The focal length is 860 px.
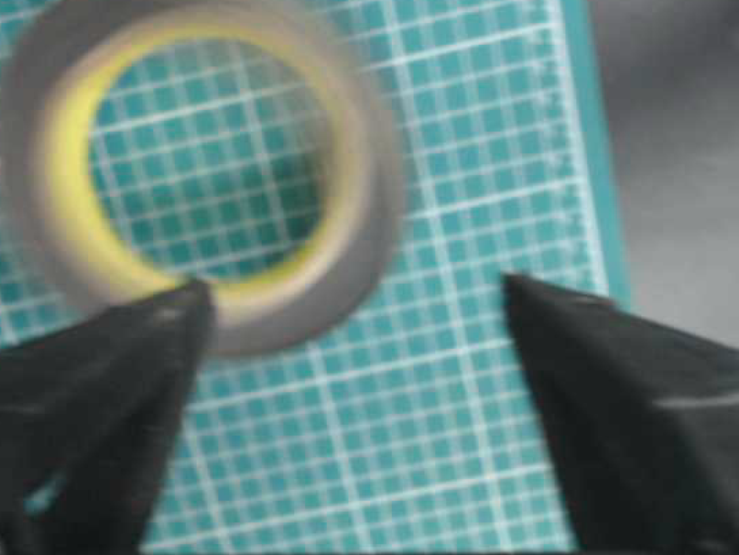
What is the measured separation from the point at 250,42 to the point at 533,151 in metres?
0.095

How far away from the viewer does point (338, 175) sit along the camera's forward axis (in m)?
0.259

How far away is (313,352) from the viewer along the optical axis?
296 mm

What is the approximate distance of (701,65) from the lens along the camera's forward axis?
267 millimetres

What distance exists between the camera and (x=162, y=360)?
0.448 feet

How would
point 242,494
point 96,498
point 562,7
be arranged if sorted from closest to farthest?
point 96,498 → point 562,7 → point 242,494

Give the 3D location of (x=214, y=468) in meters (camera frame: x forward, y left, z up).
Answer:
(0.310, 0.055, -0.068)

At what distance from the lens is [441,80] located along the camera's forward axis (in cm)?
26.8

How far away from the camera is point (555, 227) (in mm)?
281

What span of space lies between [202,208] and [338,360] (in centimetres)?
6.9

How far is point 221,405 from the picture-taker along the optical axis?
0.993 feet

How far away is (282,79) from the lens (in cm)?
27.0

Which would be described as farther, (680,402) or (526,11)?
(526,11)

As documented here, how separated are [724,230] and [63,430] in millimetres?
239

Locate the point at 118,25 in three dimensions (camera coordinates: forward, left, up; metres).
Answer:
(0.242, 0.071, 0.071)

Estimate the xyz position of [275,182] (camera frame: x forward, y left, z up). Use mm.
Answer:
(279, 30, 31)

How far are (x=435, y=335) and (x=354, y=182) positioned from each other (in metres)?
0.067

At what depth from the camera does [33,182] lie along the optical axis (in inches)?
10.31

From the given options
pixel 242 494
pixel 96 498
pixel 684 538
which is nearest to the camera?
pixel 684 538

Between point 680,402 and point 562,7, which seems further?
point 562,7

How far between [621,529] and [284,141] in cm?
18.2

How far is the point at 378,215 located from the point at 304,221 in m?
0.036

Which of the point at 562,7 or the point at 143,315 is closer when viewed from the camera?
the point at 143,315
